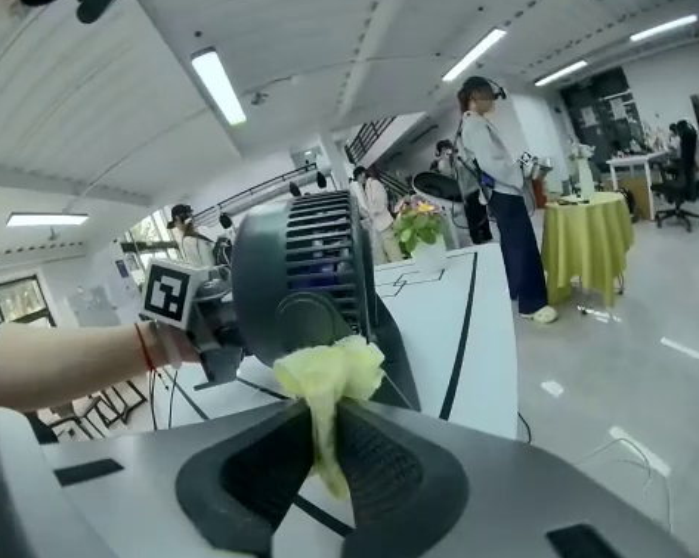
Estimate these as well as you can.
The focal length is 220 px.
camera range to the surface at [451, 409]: 157 mm
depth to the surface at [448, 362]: 208 mm
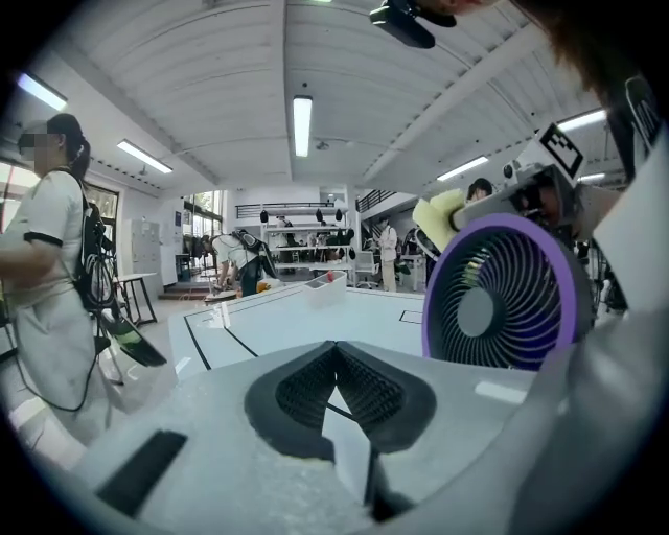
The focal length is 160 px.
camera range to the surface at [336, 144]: 2426 mm
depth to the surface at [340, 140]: 2300 mm
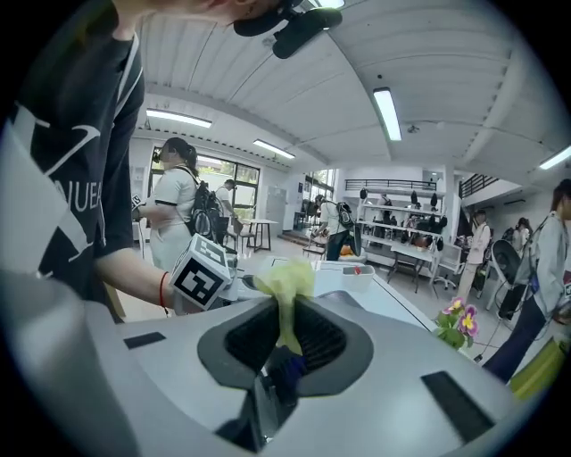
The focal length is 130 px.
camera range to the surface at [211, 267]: 152 mm
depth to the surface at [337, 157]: 3572 mm
